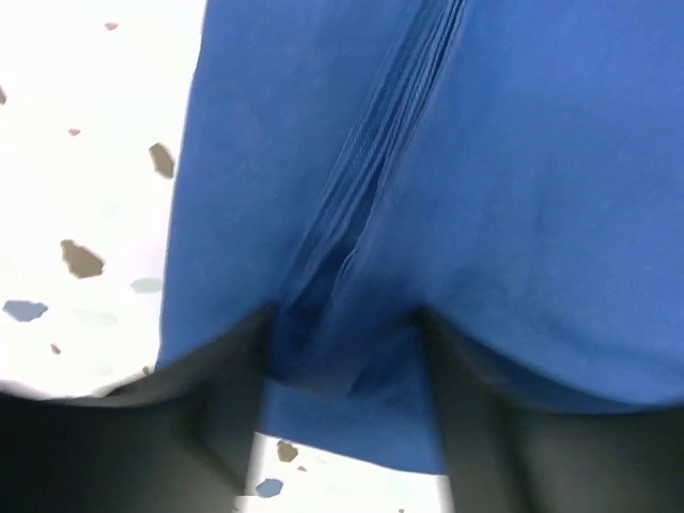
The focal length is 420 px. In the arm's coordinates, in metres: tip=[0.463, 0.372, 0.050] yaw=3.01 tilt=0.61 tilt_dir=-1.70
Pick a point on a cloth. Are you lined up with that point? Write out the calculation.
Cloth: at (471, 159)
Spot straight below the gripper: (346, 306)
Gap right in the image ≈ 0.045 m
Gap up in the image ≈ 0.052 m
Image right, in the arm's axes = (cos(yaw), sin(yaw)) = (cos(3.01), sin(3.01)) = (-0.991, 0.131)
Image up, in the arm's axes = (-sin(yaw), cos(yaw)) = (-0.131, -0.991)
Move = gap right × image right + gap up × image up = 0.045 × (-0.991, 0.131) + 0.052 × (-0.131, -0.991) = (-0.051, -0.046) m
Target = tip + move = (0.463, 0.372) + (-0.051, -0.046) = (0.412, 0.326) m
Length of the move = √((-0.051)² + (-0.046)²) = 0.069 m
Lined up (within 0.02 m)? 0.069 ≥ 0.02, so no
